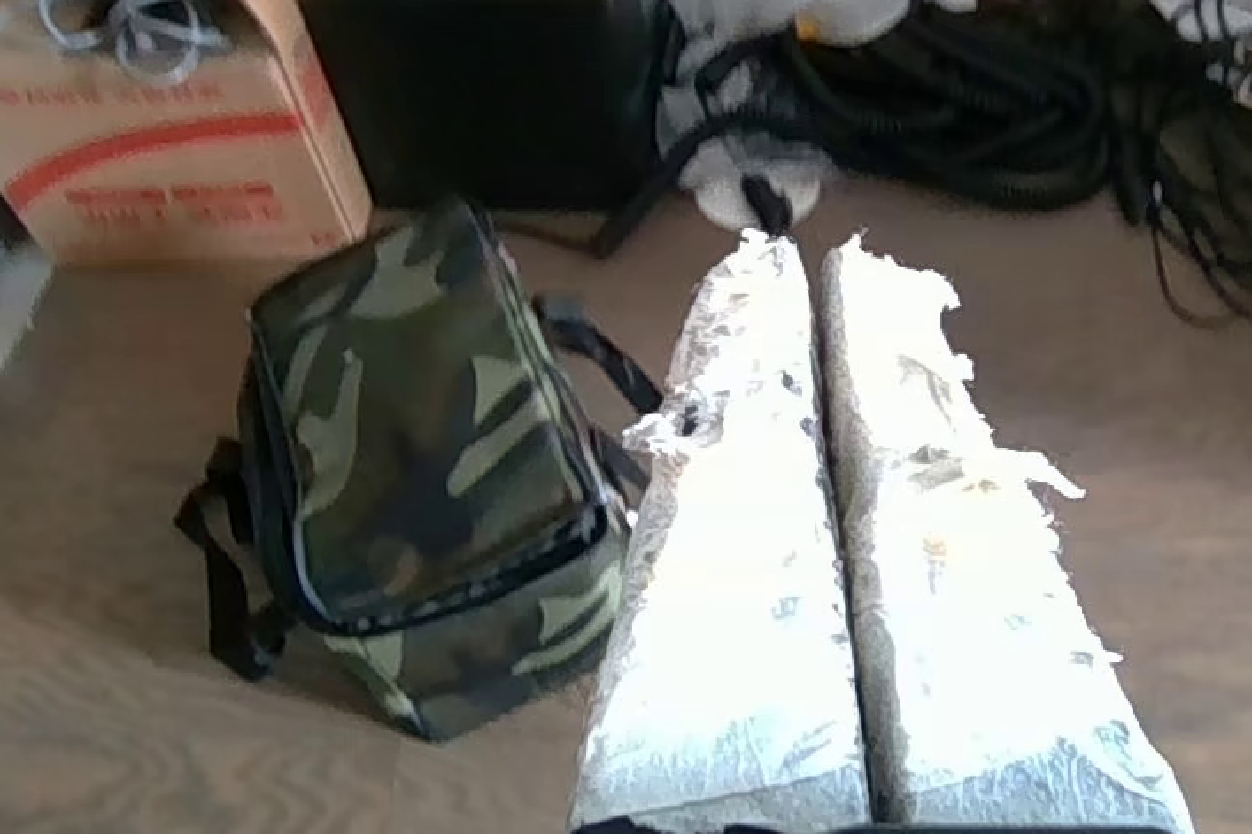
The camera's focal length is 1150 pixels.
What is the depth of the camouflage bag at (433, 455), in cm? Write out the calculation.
Real span ≈ 30.4 cm
Edges: (357, 677), (504, 252)
Apparent span = √((504 − 357)² + (677 − 252)²) = 450 px
Depth = focal length × real span ÷ apparent span = 1150 × 30.4 ÷ 450 = 77.7 cm
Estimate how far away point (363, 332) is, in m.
0.784
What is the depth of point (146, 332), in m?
1.034
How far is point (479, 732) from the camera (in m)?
0.777
